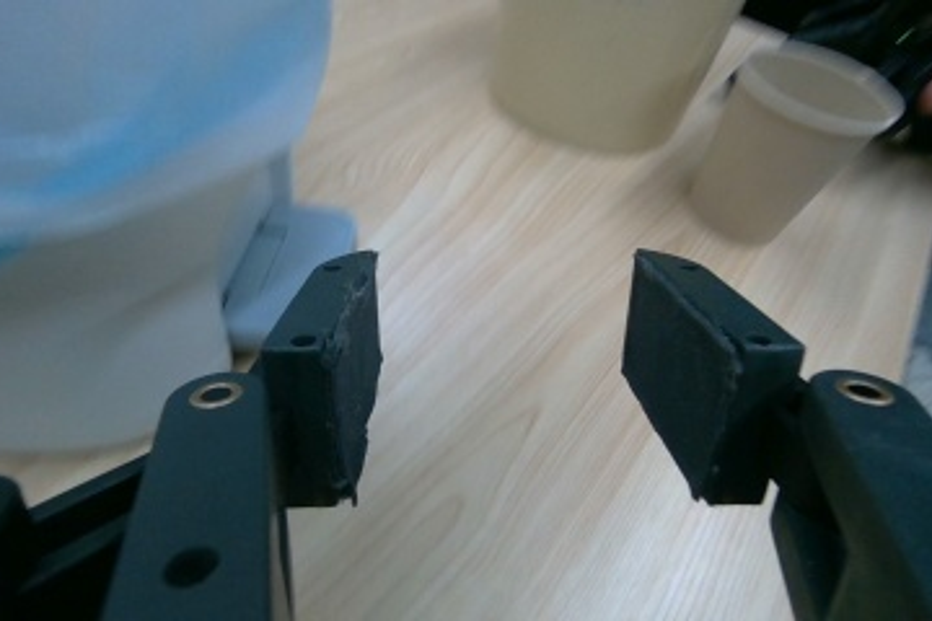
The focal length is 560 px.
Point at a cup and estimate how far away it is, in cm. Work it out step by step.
Pixel: (790, 143)
Opposite edges: (734, 86), (825, 182)
Size in pixels = √((825 - 734)² + (182 - 86)²) = 132 px
Actual size ≈ 6.5 cm
Distance = focal length × actual size / size in pixels = 560 × 6.5 / 132 = 27.6 cm
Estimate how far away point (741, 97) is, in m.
0.268
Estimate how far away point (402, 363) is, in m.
0.233
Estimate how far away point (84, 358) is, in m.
0.166
